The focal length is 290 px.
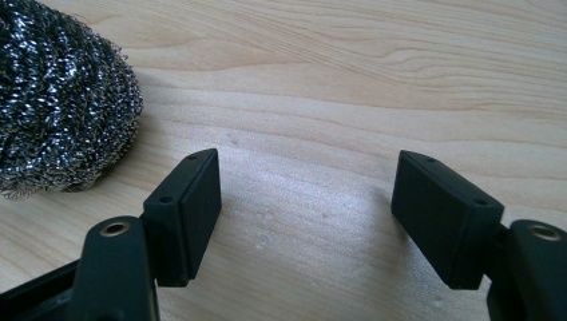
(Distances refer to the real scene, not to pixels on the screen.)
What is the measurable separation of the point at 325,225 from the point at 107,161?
80mm

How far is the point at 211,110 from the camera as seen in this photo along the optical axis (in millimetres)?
129

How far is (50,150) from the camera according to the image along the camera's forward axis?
3.28 inches

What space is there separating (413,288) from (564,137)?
99mm

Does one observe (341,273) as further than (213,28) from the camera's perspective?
No

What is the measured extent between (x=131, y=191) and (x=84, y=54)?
50mm

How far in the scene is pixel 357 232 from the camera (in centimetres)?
10.4

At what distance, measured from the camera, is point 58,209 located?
10.7 centimetres

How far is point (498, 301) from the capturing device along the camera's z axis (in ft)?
0.200

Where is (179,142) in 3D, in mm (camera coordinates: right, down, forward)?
(-43, -7, 121)

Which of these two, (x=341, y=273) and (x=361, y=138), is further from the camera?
(x=361, y=138)

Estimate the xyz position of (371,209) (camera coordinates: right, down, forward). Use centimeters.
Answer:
(3.3, 1.8, 10.8)

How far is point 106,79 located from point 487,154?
5.76 inches

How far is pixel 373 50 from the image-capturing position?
14.8 centimetres

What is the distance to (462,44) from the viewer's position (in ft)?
0.495

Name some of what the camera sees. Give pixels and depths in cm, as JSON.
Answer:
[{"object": "scourer", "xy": [59, 100], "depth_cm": 8.1}]

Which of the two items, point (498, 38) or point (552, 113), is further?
point (498, 38)

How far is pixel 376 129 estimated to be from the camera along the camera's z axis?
0.125 m
